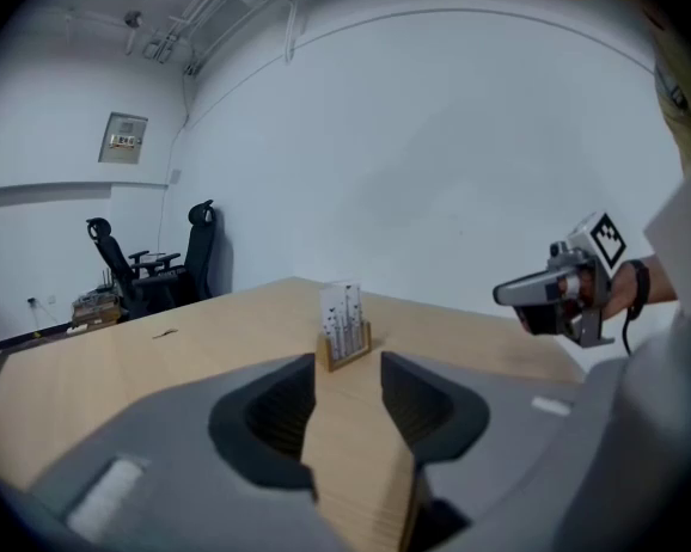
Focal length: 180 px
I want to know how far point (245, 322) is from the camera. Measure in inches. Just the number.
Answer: 15.7
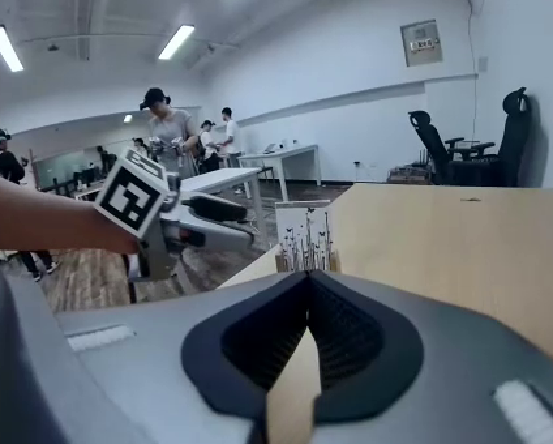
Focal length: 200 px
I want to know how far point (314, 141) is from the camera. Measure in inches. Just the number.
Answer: 120.9
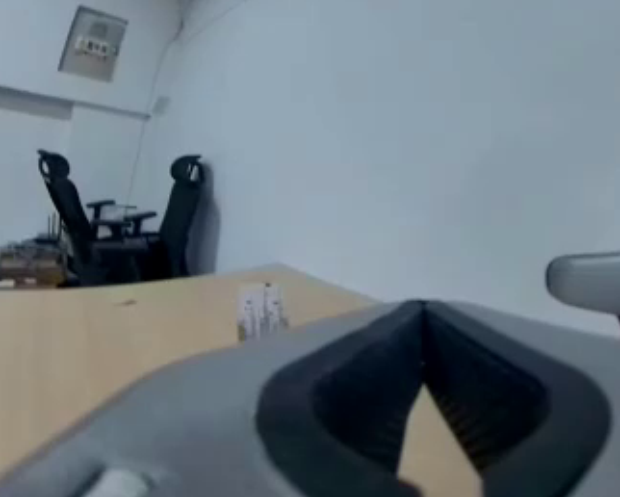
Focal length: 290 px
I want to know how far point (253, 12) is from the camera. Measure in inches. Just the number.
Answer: 50.9
